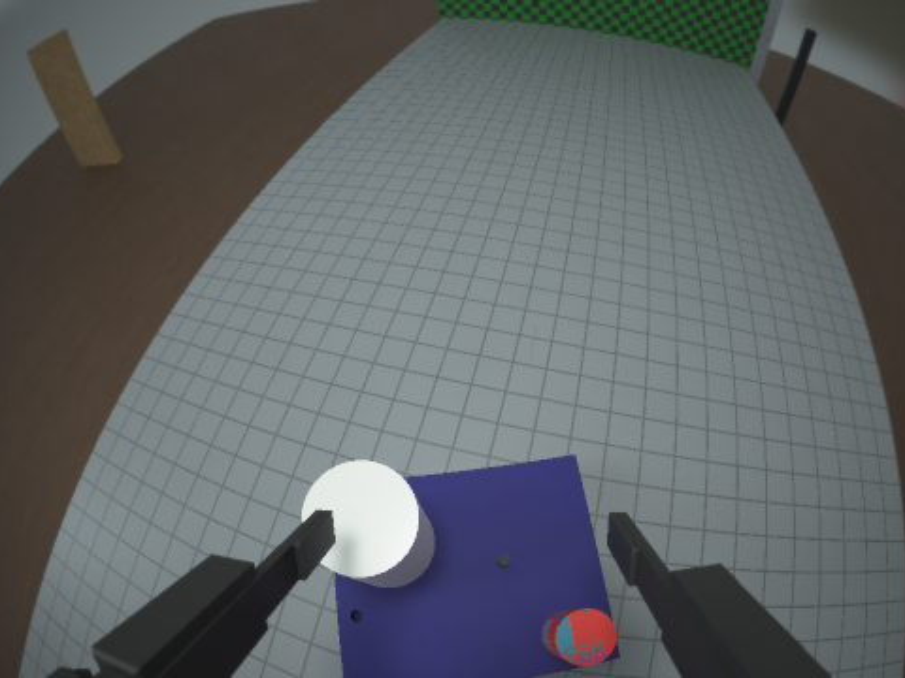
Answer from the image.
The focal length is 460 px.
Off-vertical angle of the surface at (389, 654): 90°
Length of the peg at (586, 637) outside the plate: 2 in
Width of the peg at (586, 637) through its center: 1 in
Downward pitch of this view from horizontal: 55°
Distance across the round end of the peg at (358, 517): 2 in
